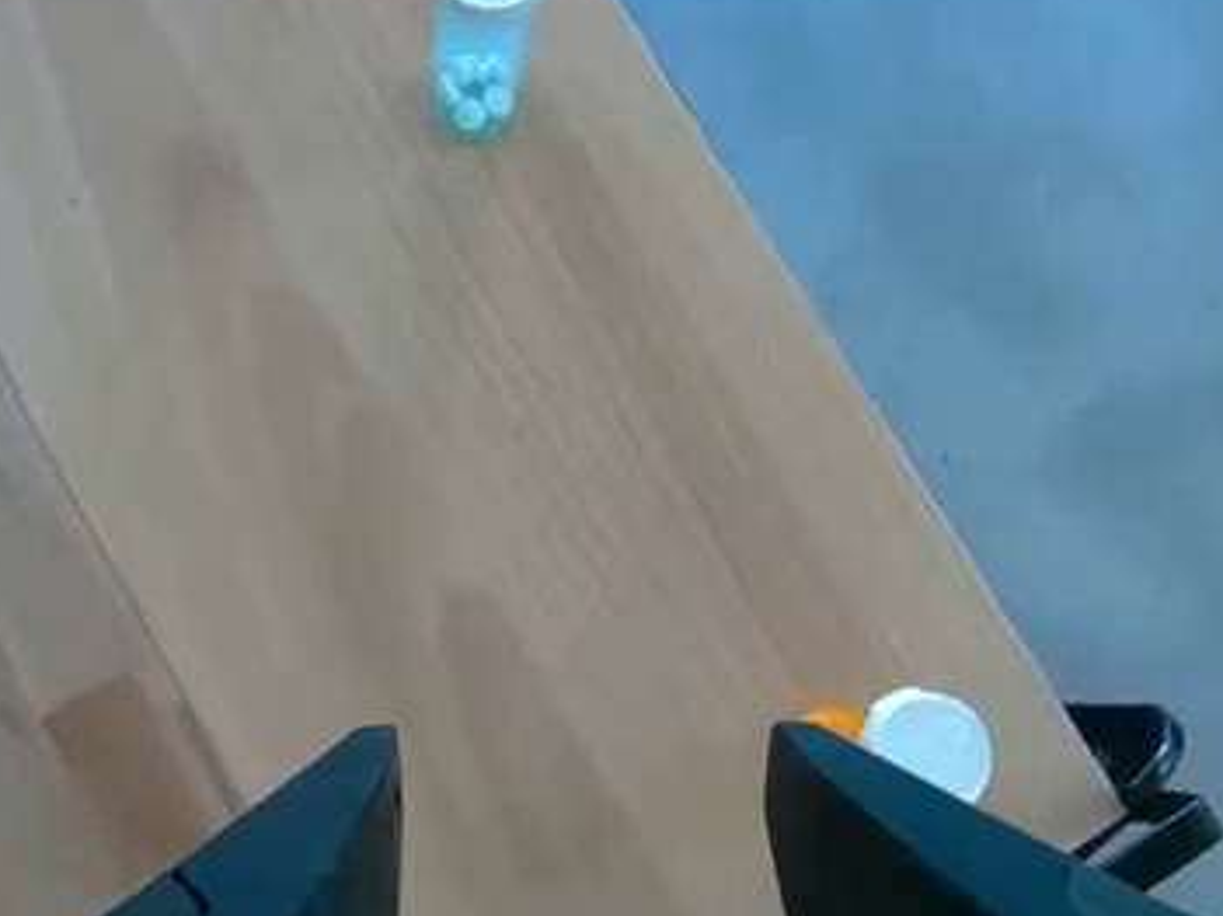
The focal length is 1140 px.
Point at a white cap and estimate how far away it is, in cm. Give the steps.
Location: (928, 733)
Opposite edges: (871, 705), (992, 766)
Apparent size = sqrt((992 - 871)^2 + (766 - 705)^2) = 136 px
Real size ≈ 3.0 cm
Depth = focal length * real size / apparent size = 1140 * 3.0 / 136 = 25.1 cm
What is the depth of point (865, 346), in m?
1.338
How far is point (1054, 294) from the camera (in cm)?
136.9
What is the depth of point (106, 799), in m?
0.424
